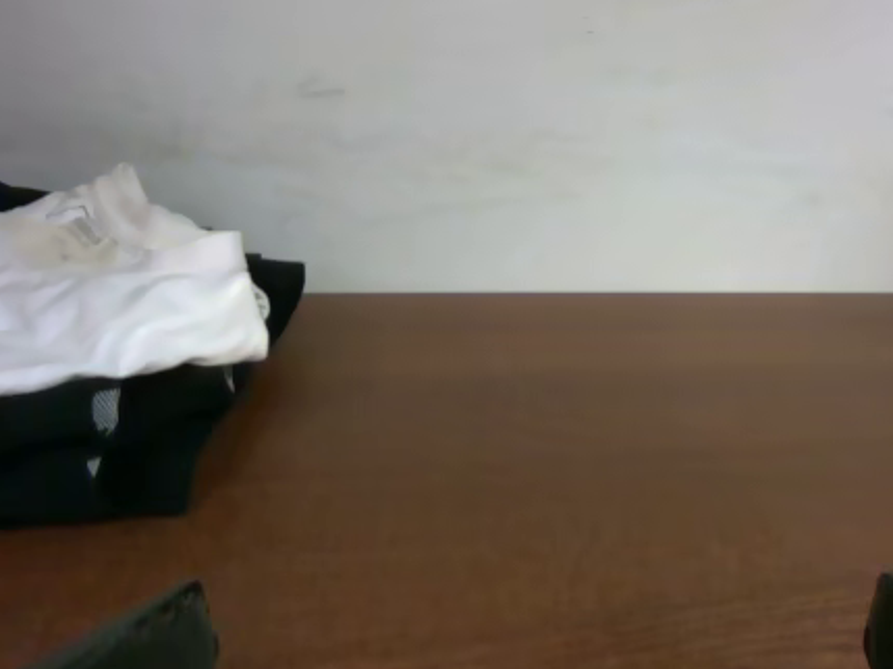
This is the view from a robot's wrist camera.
Moving straight along its axis, the tool tip reaches the level of the white cloth near (x=61, y=289) after twenty-seven centimetres.
The lateral move that lines the hand up with the white cloth near (x=61, y=289) is twenty-six centimetres left.
